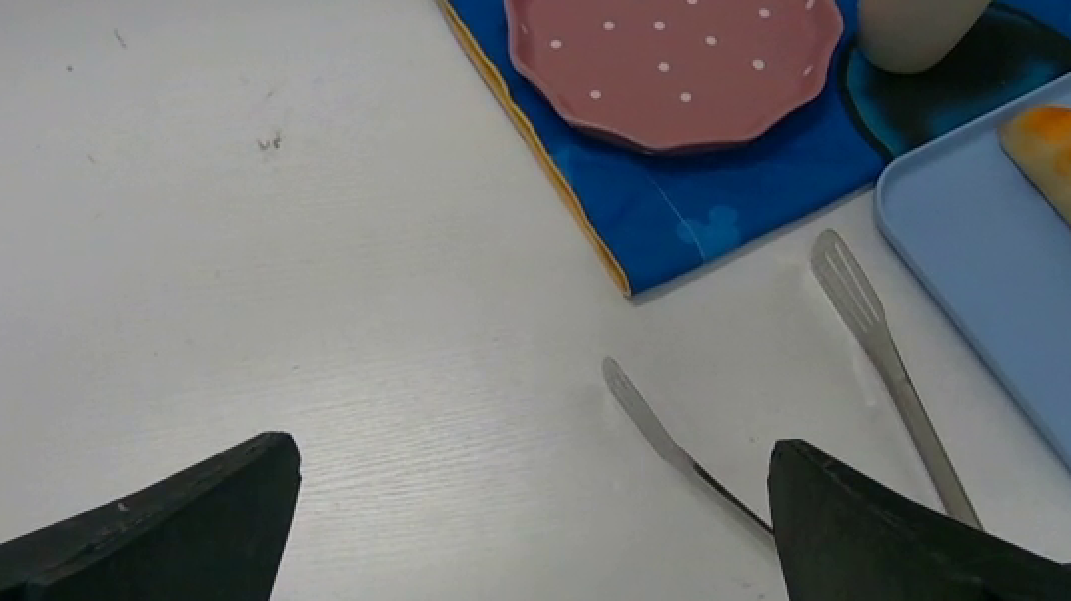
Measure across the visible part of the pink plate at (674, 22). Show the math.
True span ≈ 19.0 cm
Edge pixels: (509, 38), (835, 6)
Apparent span = √((835 - 509)² + (38 - 6)²) = 328 px
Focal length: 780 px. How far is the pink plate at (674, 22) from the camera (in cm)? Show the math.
Distance from the camera = focal length · true span / apparent span = 780 · 19.0 / 328 = 45.2 cm
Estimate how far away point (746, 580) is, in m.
0.35
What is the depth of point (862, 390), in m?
0.39
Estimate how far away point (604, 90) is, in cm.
44.3
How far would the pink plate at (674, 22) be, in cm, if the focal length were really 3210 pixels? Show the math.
Distance from the camera = focal length · true span / apparent span = 3210 · 19.0 / 328 = 185.9 cm
